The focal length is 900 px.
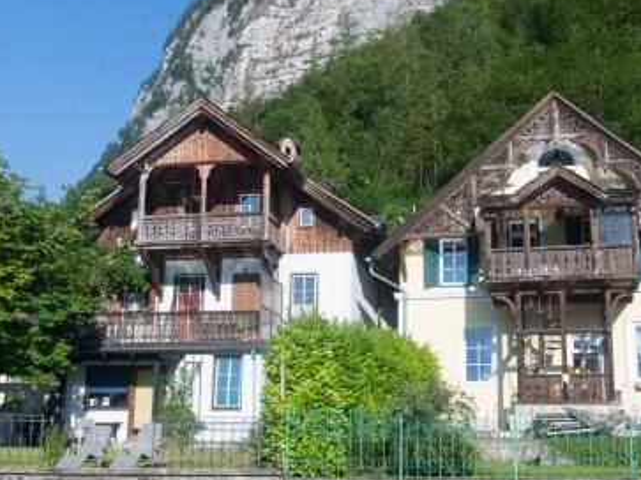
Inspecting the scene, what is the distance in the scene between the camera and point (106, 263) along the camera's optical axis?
104 feet

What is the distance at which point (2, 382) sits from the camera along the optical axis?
35.3 metres

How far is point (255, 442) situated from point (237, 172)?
15.3 metres

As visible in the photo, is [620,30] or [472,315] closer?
[472,315]

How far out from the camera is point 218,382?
103ft

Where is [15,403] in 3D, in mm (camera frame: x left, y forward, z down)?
(11115, 33531, 5975)

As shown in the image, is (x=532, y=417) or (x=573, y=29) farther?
(x=573, y=29)

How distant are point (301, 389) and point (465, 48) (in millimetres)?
62714

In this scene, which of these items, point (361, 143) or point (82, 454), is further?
point (361, 143)

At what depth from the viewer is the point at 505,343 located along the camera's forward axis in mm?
31333

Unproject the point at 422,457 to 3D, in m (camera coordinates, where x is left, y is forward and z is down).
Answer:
(-2.26, 19.58, 4.79)

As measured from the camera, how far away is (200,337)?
30787mm

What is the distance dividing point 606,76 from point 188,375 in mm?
37021

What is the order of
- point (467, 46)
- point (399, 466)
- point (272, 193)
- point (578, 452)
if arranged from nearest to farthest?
point (399, 466) → point (578, 452) → point (272, 193) → point (467, 46)

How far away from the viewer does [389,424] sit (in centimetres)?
1972

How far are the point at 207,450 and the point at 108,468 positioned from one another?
12.6ft

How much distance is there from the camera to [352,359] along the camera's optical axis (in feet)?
73.2

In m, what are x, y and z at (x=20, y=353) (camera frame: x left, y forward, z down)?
(9.10, 27.96, 3.47)

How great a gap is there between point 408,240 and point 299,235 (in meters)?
4.19

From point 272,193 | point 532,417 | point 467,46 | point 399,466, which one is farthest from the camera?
point 467,46

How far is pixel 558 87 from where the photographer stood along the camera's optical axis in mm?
58328

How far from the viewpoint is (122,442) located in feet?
94.2

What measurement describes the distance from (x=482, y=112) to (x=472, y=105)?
1493 millimetres
